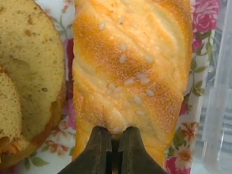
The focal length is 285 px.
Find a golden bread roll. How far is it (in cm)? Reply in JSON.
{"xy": [129, 31], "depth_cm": 13.0}
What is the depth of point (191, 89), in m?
0.188
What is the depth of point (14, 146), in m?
0.120
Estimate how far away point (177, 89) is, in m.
0.139
